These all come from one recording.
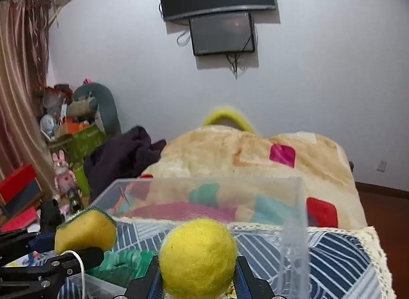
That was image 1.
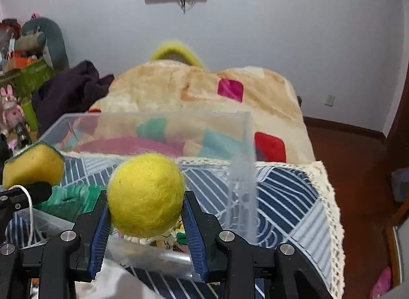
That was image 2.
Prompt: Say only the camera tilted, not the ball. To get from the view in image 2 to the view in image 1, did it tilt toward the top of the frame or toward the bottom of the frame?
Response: toward the top of the frame

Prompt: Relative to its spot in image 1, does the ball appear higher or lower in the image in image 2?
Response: higher

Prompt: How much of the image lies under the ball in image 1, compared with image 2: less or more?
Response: less

